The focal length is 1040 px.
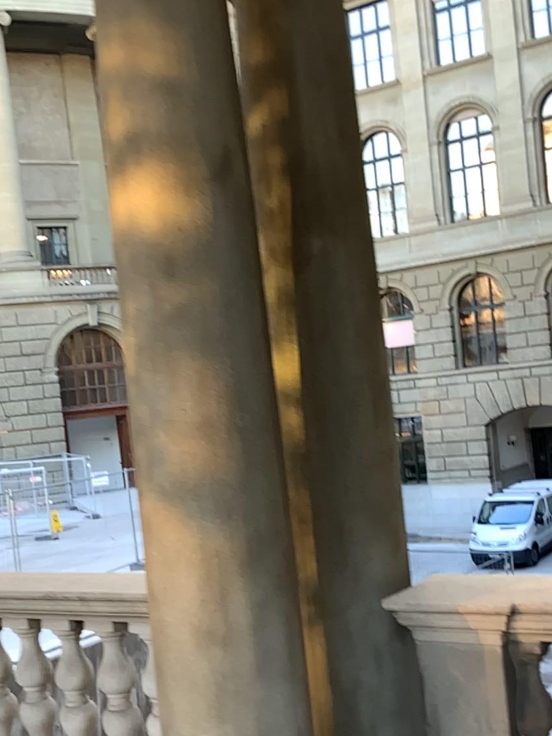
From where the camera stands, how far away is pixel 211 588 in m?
2.61

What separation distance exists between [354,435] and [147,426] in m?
0.77

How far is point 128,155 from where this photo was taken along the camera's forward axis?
2.68m

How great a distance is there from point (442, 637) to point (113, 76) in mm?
1795

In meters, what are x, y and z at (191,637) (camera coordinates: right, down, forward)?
(-0.21, 0.69, 2.62)

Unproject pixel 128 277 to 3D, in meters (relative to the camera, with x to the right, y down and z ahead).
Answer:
(-0.38, -0.23, 2.69)

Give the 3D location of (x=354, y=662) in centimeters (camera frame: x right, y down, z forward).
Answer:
(24, 90, 315)

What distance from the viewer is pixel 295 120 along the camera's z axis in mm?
3237

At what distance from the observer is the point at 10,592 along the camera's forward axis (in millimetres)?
4099

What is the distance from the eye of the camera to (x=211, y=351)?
104 inches

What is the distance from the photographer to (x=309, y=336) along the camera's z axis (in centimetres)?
322

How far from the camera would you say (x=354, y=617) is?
10.4 ft

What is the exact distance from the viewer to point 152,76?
8.73 ft

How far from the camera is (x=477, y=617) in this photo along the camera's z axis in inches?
115
